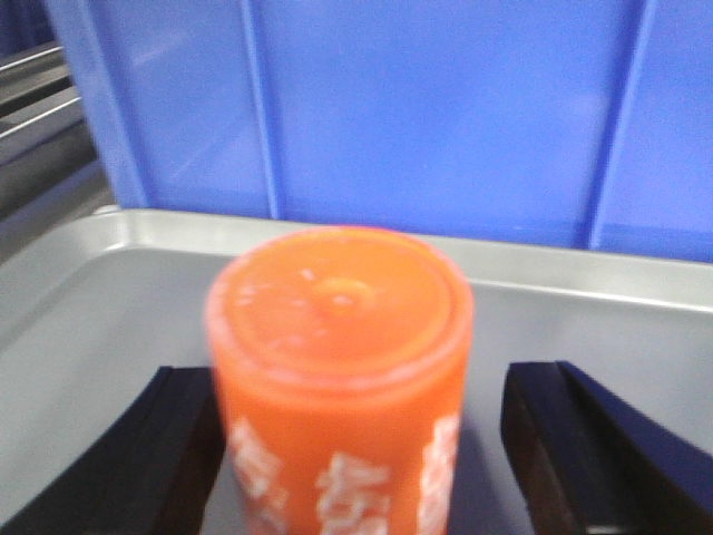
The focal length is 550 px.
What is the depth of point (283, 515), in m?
0.095
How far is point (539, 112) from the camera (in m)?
0.213
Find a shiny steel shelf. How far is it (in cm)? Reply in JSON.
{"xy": [591, 323], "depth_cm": 21.3}
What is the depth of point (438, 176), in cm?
23.7
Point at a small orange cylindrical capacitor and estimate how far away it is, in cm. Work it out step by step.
Position in the image: (339, 369)
Edges: (215, 380), (464, 380)
Apparent span = 464 − 215 = 249 px
True span ≈ 4.0 cm
Distance from the camera = focal length × true span / apparent span = 550 × 4.0 / 249 = 8.8 cm
